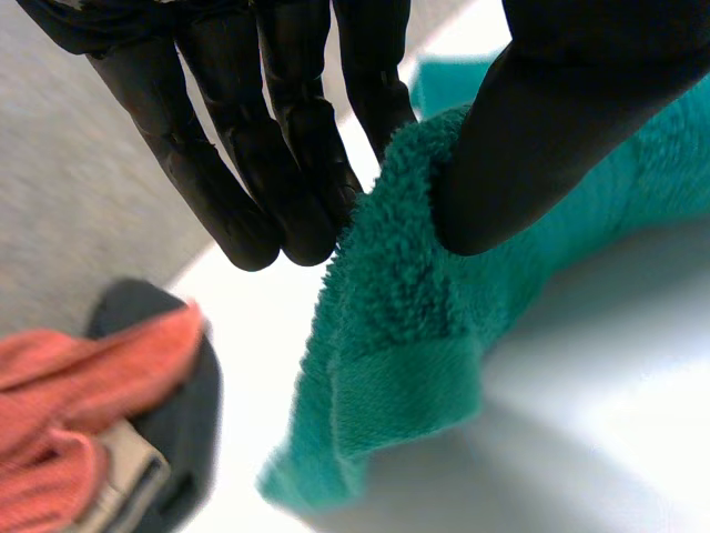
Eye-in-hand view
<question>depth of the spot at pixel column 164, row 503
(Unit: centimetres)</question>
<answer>About 28 centimetres from the camera.</answer>
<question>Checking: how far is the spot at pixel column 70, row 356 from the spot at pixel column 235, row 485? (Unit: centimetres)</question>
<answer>Estimated: 22 centimetres.</answer>
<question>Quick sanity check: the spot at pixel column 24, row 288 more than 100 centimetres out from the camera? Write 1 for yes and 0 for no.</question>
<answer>0</answer>
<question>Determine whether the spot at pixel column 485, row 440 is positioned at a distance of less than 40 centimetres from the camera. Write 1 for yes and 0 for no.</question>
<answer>1</answer>
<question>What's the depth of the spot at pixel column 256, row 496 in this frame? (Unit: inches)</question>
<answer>Approximately 10 inches.</answer>
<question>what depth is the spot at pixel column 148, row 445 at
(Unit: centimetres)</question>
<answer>Looks like 31 centimetres.</answer>
